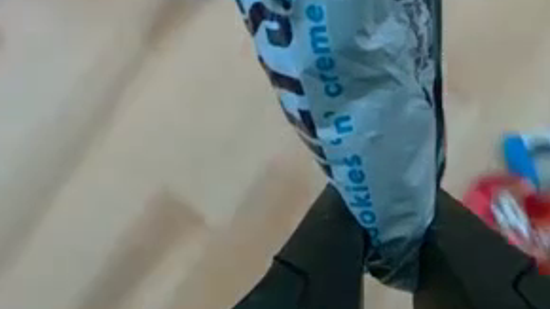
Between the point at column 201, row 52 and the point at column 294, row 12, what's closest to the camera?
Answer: the point at column 294, row 12
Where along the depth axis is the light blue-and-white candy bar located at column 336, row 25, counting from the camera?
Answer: 0.067 m
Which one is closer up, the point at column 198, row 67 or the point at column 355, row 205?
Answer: the point at column 355, row 205
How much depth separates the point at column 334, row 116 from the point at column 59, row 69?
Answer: 0.310 m
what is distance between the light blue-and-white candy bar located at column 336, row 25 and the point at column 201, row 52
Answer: 0.314 m
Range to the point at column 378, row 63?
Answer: 0.071 m
